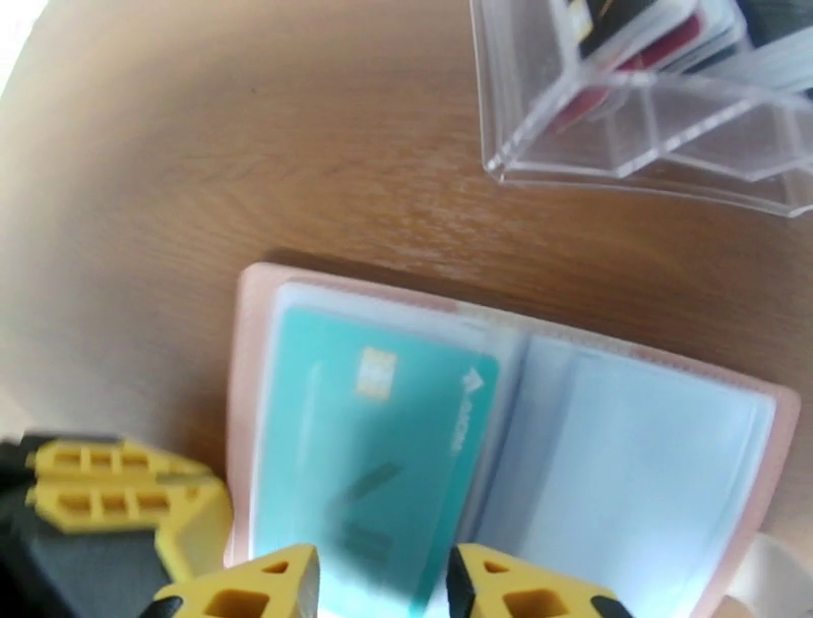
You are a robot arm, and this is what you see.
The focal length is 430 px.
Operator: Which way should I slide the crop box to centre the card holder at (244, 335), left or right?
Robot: Left.
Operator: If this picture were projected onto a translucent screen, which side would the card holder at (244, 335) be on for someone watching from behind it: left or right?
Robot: Right.
